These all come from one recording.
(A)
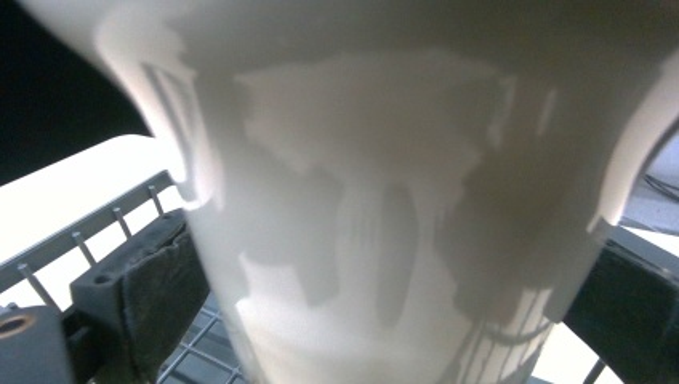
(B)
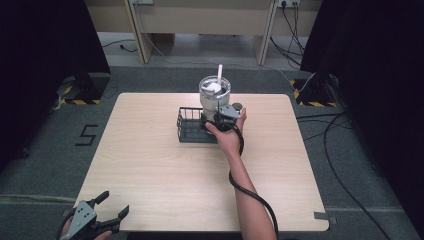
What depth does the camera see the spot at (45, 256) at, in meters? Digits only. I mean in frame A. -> 0.137
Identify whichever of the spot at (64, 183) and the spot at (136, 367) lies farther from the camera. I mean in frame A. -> spot at (64, 183)
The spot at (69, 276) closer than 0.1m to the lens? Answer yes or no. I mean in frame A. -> no
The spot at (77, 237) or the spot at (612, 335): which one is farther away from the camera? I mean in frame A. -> spot at (77, 237)
